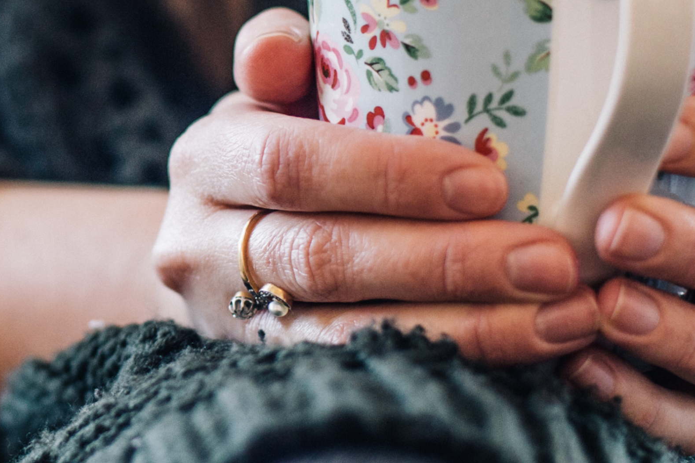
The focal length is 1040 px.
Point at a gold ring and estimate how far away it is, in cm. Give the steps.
Pixel: (251, 290)
Edges: (251, 216), (258, 312)
Size in pixels = sqrt((258 - 251)^2 + (312 - 216)^2) = 96 px
Actual size: about 2.0 cm
Depth = focal length * actual size / size in pixels = 1040 * 2.0 / 96 = 21.7 cm
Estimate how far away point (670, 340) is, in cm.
19.4
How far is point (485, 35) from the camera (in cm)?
18.0
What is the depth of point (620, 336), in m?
0.193
